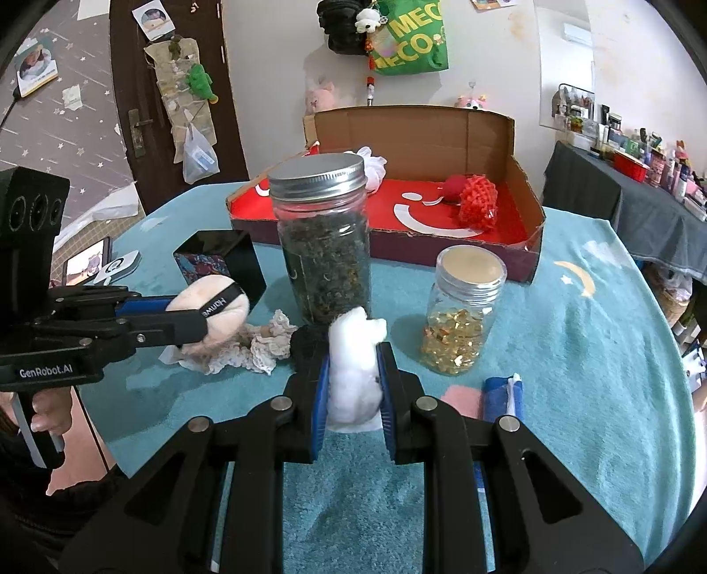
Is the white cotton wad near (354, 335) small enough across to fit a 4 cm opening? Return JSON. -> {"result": true}
